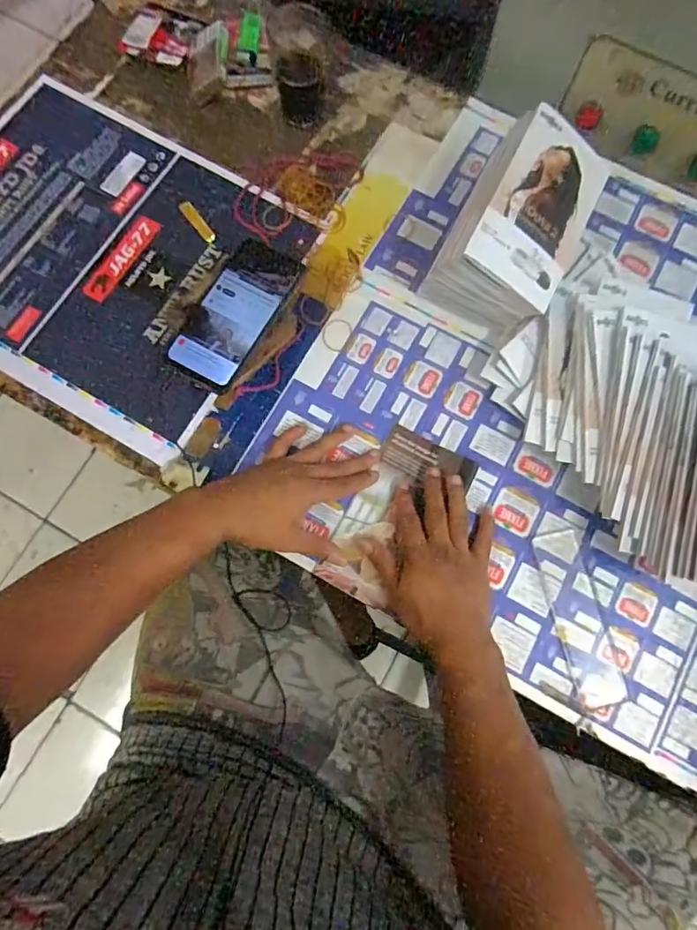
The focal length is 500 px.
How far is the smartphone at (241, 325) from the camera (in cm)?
49.4
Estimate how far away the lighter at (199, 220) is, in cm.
57.0
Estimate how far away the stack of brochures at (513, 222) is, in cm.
51.2
